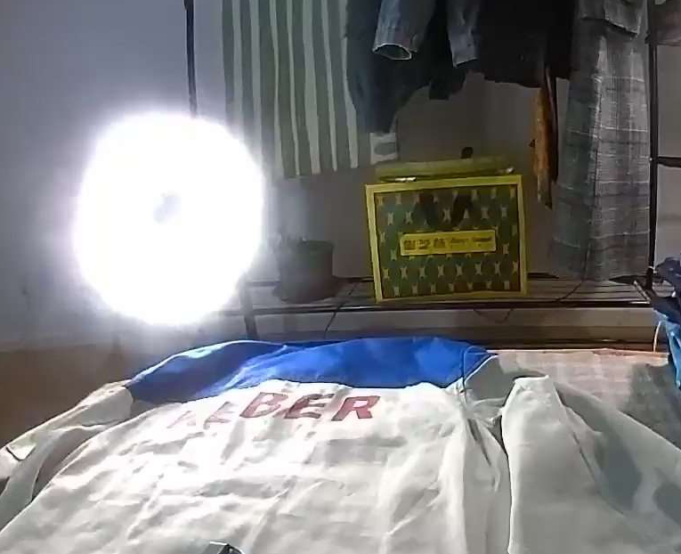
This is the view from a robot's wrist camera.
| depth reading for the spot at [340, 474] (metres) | 0.5 |
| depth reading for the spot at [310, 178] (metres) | 1.4 |
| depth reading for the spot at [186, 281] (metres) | 0.9 |
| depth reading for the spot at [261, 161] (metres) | 1.3 |
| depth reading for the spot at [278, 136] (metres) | 1.3 |
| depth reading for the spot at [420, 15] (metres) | 0.9 |
